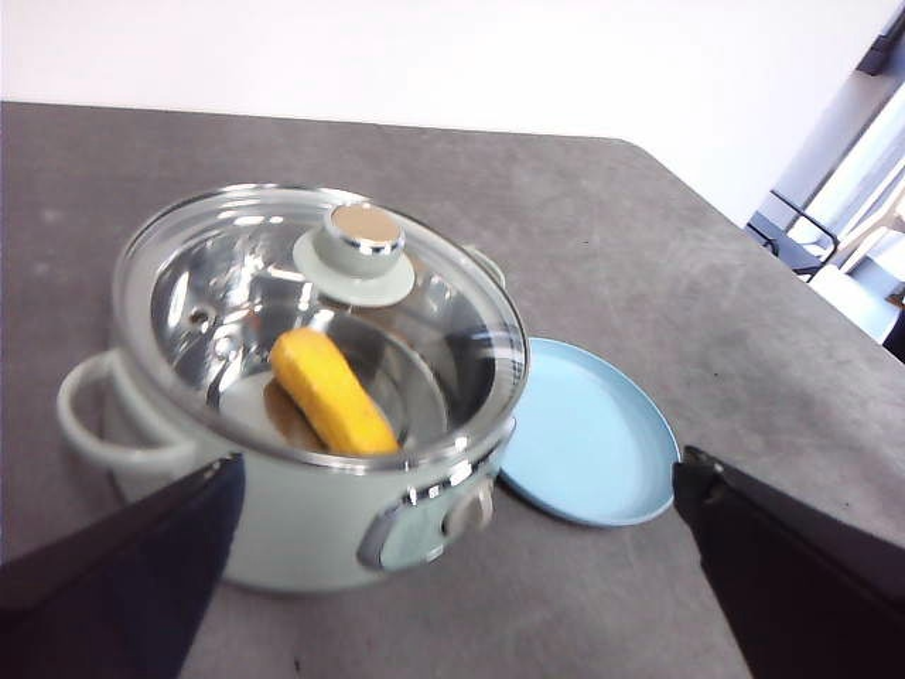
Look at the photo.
If the gripper slid straight sideways into the steamer, which side of the steamer, as the camera sees it, would take the hit, left or right?
Answer:
right
Is the steamer most distant from the left or right edge of the photo?
Answer:
right
